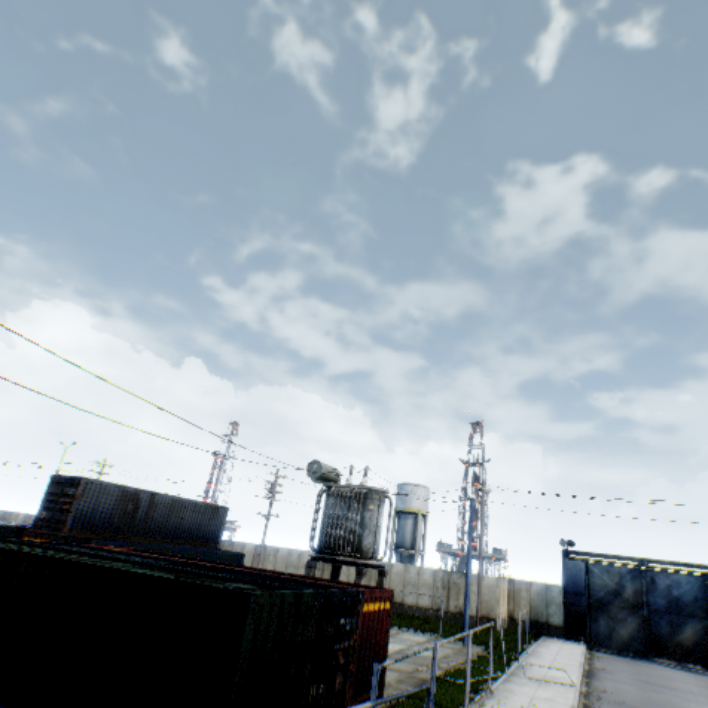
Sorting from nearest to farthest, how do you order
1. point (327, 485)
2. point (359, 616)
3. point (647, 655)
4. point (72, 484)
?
point (359, 616), point (327, 485), point (72, 484), point (647, 655)

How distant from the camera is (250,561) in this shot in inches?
1726

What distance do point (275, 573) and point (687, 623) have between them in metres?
31.0

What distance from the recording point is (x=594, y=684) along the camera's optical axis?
67.1ft

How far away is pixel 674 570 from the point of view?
32346mm

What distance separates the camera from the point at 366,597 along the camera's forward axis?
547 inches

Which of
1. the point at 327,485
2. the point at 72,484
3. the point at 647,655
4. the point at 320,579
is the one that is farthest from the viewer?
the point at 647,655

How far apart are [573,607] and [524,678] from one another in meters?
18.6

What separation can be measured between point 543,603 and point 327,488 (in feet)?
83.2

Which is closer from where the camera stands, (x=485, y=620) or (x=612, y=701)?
(x=612, y=701)

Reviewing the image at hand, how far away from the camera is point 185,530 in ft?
108

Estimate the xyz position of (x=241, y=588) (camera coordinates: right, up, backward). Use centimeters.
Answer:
(-258, -558, -1134)

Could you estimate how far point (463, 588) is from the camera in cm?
3513

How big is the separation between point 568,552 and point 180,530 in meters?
28.9

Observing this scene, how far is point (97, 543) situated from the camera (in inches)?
976

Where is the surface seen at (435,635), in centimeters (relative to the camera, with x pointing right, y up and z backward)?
(509, -1753, -2872)

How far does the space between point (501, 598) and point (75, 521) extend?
93.6 feet

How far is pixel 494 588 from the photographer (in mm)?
34182

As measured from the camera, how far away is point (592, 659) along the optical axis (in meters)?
27.2

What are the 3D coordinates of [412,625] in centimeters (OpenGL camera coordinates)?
(393, -1784, -3047)

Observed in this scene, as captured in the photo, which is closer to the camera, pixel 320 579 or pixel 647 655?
pixel 320 579

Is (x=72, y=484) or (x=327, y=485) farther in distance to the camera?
(x=72, y=484)

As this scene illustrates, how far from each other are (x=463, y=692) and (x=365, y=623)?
5.63m
